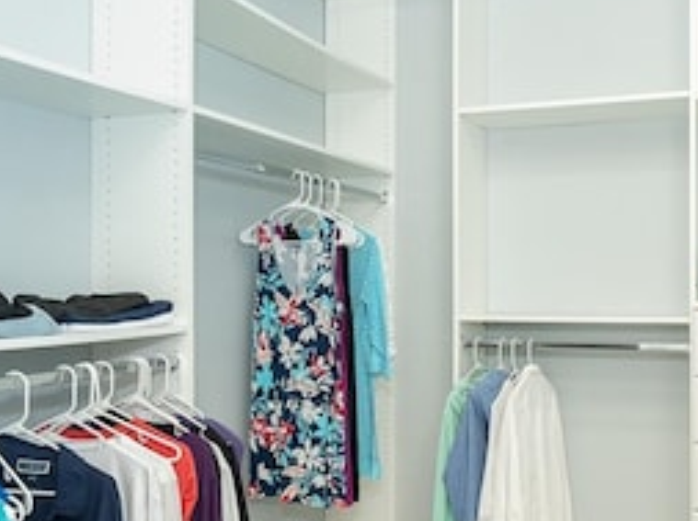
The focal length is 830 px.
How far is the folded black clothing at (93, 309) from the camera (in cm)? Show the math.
Edges: (18, 304), (170, 301)
True size ≈ 35.7 cm
Size in the image = sqrt((170 - 18)^2 + (304 - 301)^2) = 152 px
Distance from the camera = focal length * true size / size in the image = 830 * 35.7 / 152 = 194.9 cm
